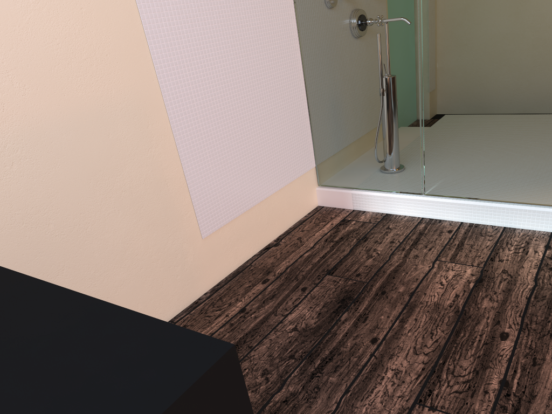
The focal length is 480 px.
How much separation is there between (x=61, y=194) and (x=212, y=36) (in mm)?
978

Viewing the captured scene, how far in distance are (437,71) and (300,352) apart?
1.50 metres

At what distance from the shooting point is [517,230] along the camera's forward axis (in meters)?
2.41

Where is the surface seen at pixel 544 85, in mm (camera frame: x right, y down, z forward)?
(1177, -616, 2093)

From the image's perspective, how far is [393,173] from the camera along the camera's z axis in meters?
2.70

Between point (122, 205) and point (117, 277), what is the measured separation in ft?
0.93

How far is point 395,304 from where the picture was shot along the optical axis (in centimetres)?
199

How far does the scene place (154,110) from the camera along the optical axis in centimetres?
188

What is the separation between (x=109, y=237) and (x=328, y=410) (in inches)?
39.1

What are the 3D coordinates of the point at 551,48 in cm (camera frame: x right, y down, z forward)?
(117, -75, 202)

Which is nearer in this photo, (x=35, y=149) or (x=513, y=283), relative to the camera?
(x=35, y=149)

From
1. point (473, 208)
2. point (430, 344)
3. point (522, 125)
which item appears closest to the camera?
point (430, 344)

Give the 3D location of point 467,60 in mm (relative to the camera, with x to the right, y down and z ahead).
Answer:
(888, -771, 2220)

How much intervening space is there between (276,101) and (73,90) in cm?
118

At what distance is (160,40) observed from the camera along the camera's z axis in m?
1.86

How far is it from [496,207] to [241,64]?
4.80 feet

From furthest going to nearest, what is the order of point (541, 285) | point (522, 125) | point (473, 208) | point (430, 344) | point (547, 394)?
point (473, 208) → point (522, 125) → point (541, 285) → point (430, 344) → point (547, 394)

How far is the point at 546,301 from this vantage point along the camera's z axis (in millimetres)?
1870

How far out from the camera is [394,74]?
7.99ft

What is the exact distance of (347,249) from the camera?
2485mm

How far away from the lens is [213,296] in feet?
7.39

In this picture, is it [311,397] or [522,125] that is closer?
[311,397]

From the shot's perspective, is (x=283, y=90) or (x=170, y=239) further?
(x=283, y=90)
